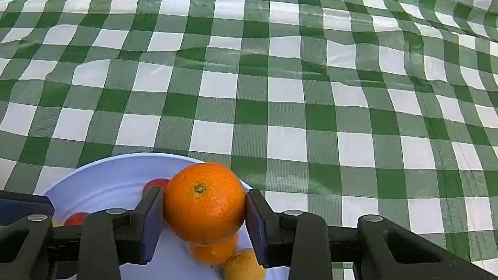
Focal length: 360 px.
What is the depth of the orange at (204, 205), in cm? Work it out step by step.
Real size ≈ 3.3 cm
Edges: (204, 163), (204, 244)
Apparent size = 244 − 163 = 81 px
Distance = focal length × real size / apparent size = 360 × 3.3 / 81 = 14.7 cm
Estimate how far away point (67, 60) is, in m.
0.352
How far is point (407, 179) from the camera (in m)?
0.267
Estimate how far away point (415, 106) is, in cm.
31.3
